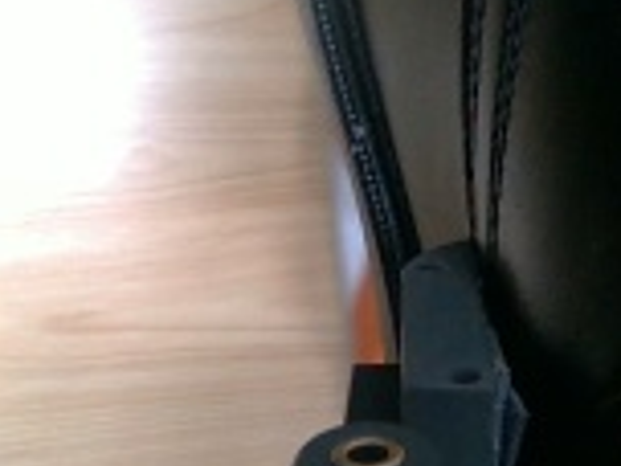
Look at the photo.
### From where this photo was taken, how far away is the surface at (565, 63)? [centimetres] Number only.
8.2

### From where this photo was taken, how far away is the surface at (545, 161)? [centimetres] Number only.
8.7

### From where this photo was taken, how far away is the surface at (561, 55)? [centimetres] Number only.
8.3

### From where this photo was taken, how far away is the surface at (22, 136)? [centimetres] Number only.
34.0

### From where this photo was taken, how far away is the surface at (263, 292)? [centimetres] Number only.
35.8

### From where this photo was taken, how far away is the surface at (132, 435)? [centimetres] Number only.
34.8

